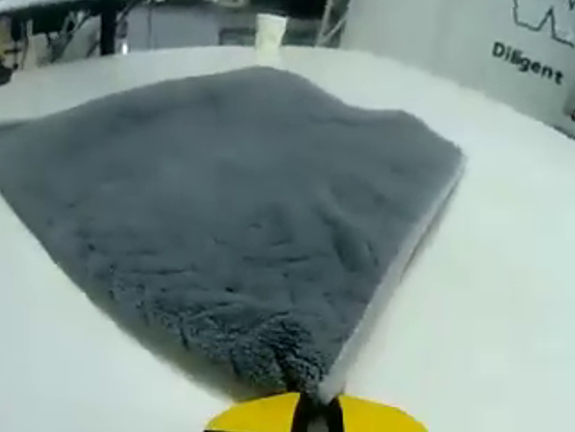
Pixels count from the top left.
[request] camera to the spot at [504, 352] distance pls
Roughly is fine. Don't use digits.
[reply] Sixteen centimetres
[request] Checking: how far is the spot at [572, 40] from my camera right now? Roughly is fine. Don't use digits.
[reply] One hundred seventy-five centimetres
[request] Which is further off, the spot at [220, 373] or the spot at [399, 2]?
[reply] The spot at [399, 2]
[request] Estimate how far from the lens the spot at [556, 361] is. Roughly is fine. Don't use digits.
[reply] Sixteen centimetres
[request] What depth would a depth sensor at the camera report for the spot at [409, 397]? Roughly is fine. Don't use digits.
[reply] Fourteen centimetres
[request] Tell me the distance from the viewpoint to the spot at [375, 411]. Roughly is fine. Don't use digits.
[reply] Nine centimetres
